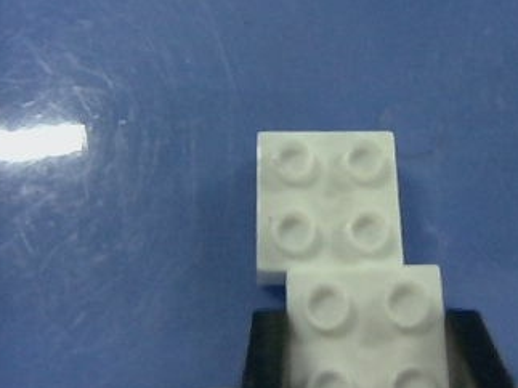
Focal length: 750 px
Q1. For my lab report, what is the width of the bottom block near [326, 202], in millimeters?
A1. Close to 31 mm.

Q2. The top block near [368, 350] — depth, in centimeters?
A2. It's roughly 14.7 cm from the lens.

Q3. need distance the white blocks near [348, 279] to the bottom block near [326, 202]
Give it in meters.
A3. Just about 0.019 m.

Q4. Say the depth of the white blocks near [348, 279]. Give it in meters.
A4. About 0.152 m from the camera.

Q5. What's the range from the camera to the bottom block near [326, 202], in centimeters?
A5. Roughly 16.5 cm.

